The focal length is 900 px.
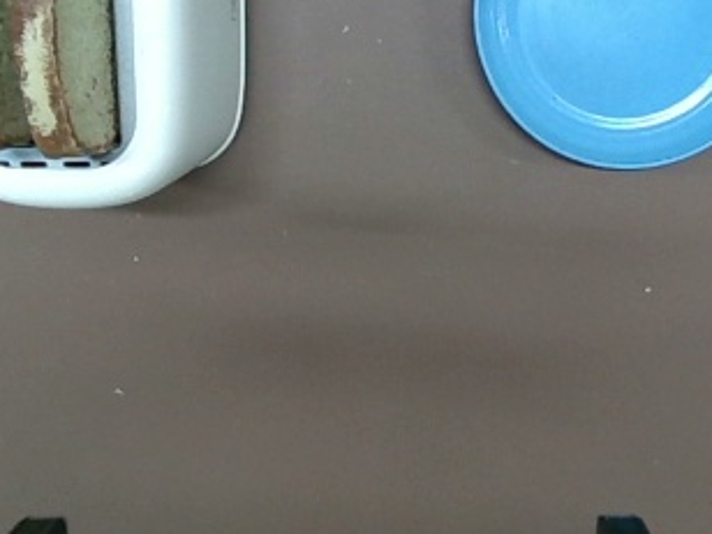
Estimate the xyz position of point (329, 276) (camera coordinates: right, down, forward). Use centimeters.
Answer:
(-1.8, 0.6, 62.3)

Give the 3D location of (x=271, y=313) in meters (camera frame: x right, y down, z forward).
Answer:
(-0.058, 0.031, 0.634)

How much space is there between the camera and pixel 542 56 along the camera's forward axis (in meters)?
0.563

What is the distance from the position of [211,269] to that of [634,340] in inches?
11.72

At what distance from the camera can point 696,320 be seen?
0.614 meters

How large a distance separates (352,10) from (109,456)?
1.204 ft

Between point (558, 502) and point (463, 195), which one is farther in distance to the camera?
point (558, 502)

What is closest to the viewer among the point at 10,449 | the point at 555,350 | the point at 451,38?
the point at 451,38

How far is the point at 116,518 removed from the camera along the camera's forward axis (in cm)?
68.9

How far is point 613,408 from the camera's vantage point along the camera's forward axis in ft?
2.089

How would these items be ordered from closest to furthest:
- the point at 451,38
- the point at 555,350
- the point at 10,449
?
the point at 451,38 < the point at 555,350 < the point at 10,449

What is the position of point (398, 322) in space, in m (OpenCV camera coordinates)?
(0.030, 0.038, 0.629)

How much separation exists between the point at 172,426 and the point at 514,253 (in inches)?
10.87

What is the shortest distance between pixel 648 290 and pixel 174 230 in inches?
12.91

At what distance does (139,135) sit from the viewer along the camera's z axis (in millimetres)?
441

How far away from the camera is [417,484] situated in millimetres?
664

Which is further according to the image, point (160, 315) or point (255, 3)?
point (160, 315)

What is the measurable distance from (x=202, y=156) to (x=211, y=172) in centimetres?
9.5

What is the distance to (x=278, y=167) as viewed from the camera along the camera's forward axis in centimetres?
60.4

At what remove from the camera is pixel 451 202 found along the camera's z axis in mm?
602

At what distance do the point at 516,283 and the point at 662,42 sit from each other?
0.186m

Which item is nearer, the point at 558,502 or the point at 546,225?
the point at 546,225

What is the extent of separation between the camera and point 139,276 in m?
0.633
